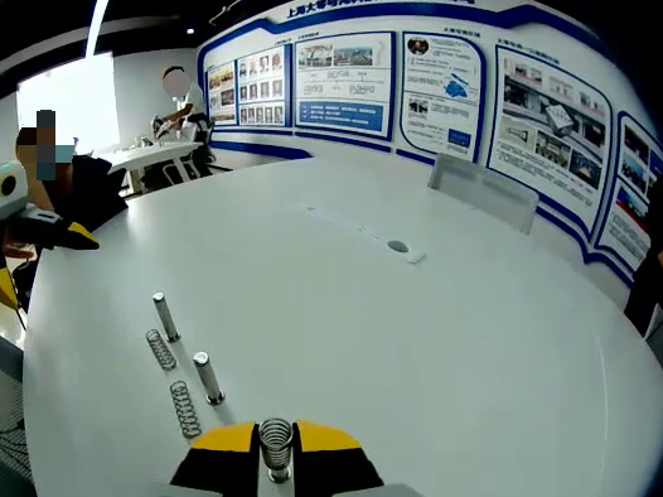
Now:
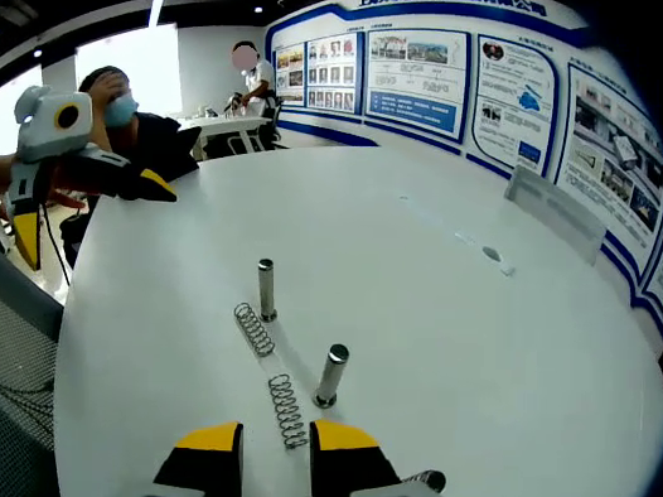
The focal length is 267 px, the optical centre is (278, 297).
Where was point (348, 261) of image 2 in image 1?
[245, 280]
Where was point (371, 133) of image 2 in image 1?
[302, 143]
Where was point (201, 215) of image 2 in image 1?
[126, 255]
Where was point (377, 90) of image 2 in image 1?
[305, 100]
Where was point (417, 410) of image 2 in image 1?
[299, 400]
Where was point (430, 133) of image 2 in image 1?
[359, 135]
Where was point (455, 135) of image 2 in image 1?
[384, 133]
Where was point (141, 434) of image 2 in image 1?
[88, 439]
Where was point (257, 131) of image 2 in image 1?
[191, 156]
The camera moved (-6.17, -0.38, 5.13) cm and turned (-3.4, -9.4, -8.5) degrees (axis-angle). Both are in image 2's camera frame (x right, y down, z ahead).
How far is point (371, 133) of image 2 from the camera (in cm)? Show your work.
Match in image 1: (302, 143)
Lens distortion: too large to triangulate
Estimated depth ≈ 233.0 cm
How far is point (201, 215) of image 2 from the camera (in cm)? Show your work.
Match in image 1: (126, 255)
Lens distortion: too large to triangulate
Estimated depth ≈ 39.6 cm
